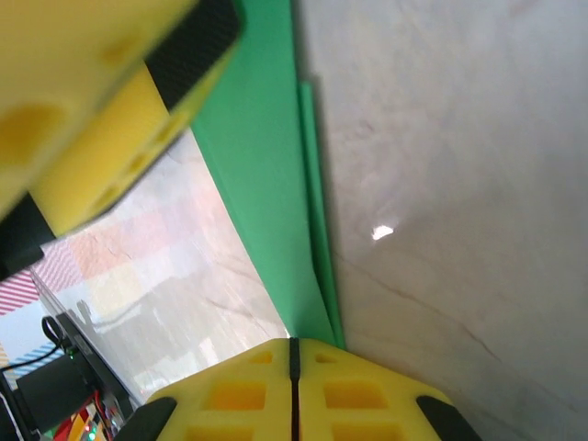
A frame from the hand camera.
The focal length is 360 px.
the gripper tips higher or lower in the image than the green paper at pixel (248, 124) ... lower
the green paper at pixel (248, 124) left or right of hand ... left
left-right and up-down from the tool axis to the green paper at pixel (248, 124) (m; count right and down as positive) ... -0.01, -0.06
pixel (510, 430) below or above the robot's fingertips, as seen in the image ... below
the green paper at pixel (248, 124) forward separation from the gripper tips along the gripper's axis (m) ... 0.01
